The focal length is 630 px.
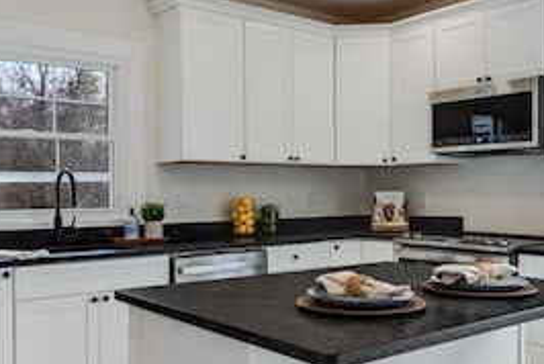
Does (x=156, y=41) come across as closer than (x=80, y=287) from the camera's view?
No

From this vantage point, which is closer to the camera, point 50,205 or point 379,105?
point 50,205

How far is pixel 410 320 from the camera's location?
145cm

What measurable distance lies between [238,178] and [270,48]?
0.91 metres

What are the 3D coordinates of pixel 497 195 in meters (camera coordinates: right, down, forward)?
(1.51, 0.09, 4.11)

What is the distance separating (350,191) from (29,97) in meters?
2.51

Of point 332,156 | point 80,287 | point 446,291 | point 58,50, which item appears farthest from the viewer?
point 332,156

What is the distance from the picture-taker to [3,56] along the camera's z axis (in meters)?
3.49

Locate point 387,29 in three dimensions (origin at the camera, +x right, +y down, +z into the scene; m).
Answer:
(0.83, -1.08, 4.46)

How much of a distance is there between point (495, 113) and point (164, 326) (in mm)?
2756

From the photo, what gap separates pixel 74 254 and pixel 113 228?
2.24ft

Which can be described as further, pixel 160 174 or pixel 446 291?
pixel 160 174

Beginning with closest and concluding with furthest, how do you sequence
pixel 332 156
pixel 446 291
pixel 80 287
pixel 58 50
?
pixel 446 291 → pixel 80 287 → pixel 58 50 → pixel 332 156

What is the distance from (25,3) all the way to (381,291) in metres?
2.80

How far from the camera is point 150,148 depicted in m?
3.93

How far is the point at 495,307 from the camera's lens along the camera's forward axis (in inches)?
61.6

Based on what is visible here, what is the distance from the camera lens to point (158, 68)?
13.0ft

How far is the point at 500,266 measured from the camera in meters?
1.86

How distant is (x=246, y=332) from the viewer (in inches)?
53.3

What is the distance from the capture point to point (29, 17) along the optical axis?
3.50 metres

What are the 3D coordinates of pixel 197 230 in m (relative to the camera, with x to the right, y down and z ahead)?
(-0.48, 0.32, 4.12)

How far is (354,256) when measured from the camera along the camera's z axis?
162 inches

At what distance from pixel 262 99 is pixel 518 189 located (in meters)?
1.75
